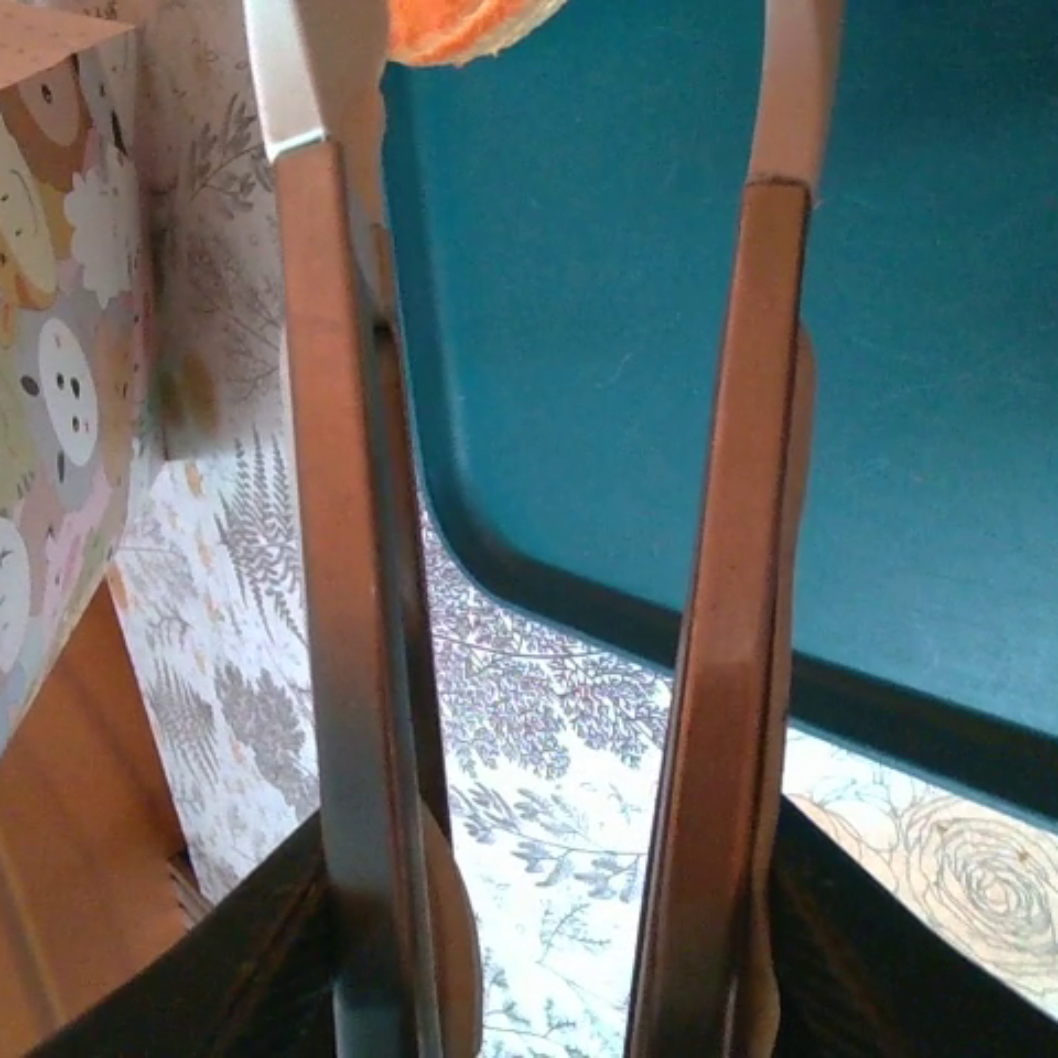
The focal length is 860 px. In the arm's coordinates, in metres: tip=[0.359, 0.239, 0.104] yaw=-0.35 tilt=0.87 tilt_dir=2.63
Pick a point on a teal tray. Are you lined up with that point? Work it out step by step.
Teal tray: pixel (1019, 585)
Spot straight below the gripper: (552, 824)
Error right in the image ≈ 0.014 m
Error up in the image ≈ 0.009 m
Image right, in the arm's axes = (cos(yaw), sin(yaw)) = (cos(-0.35), sin(-0.35)) = (0.939, -0.343)
Image up, in the arm's axes = (-sin(yaw), cos(yaw)) = (0.343, 0.939)
Move = error right * image right + error up * image up = 0.014 * (0.939, -0.343) + 0.009 * (0.343, 0.939) = (0.016, 0.004) m
Target = tip + move = (0.359, 0.239) + (0.016, 0.004) = (0.375, 0.243) m
Distance to move = sqrt(0.016^2 + 0.004^2) = 0.016 m
Lined up (within 0.02 m)? 0.016 < 0.02, so yes
